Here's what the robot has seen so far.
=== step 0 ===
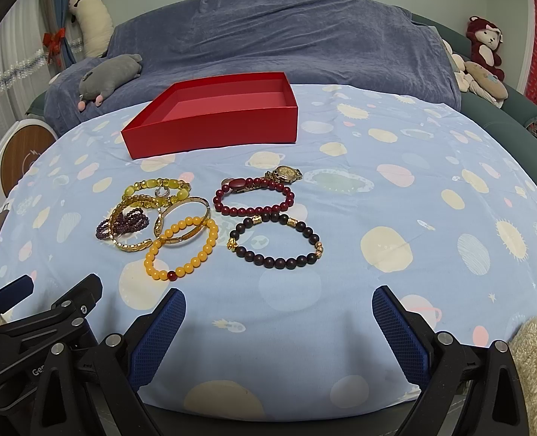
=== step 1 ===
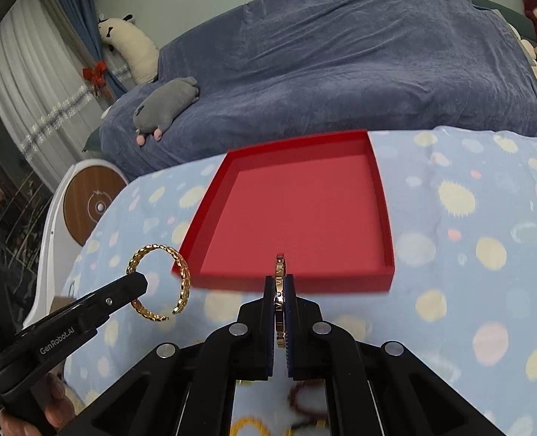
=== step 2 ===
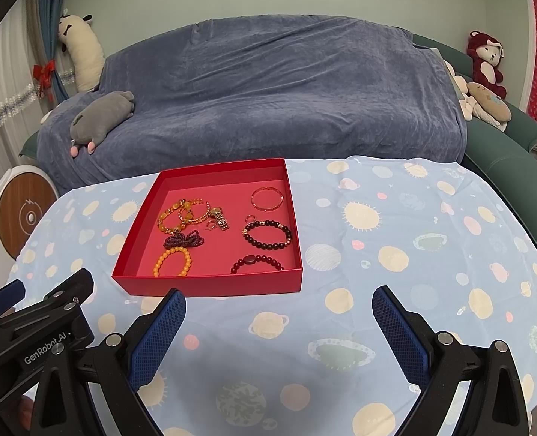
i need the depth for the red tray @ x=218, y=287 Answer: 25.4 cm.
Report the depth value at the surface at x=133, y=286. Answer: 25.5 cm.
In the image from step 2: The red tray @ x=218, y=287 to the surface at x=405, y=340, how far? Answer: 22.0 cm.
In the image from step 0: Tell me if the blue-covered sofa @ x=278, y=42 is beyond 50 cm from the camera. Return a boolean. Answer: True
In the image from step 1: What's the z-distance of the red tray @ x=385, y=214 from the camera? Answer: 21.4 cm.
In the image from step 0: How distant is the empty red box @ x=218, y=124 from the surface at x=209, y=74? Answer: 79.5 cm.
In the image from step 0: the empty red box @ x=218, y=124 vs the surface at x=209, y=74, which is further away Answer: The surface at x=209, y=74.
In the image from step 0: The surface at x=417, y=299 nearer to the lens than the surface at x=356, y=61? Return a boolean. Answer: True
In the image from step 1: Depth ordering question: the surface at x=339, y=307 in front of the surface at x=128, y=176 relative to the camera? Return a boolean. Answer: True
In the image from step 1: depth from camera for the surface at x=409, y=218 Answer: 24.7 cm.
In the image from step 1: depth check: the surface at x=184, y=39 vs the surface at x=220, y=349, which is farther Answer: The surface at x=184, y=39.
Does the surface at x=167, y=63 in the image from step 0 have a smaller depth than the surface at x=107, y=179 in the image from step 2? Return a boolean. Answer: False
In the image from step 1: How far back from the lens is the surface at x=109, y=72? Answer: 116.4 cm.
